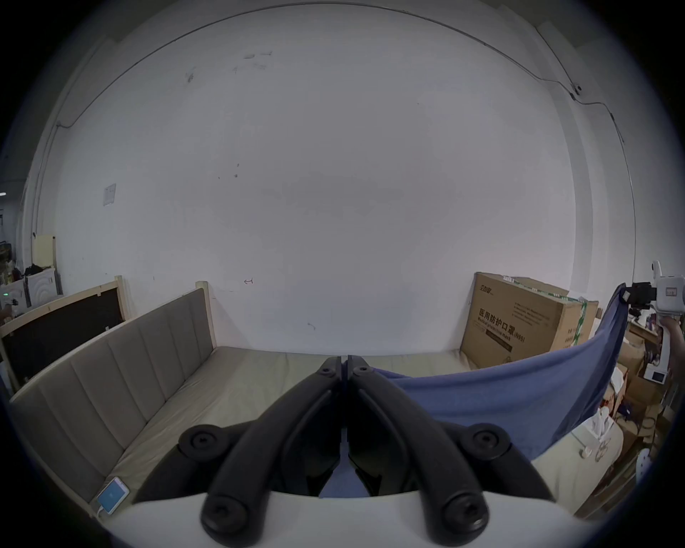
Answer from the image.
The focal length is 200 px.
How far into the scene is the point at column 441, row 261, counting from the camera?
About 100.3 cm from the camera.
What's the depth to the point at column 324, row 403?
Depth: 7.2 cm.
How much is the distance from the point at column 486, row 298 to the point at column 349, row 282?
About 76.0 cm, straight-line.
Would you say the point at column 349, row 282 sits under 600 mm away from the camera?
No.
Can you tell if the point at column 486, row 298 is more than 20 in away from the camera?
Yes.
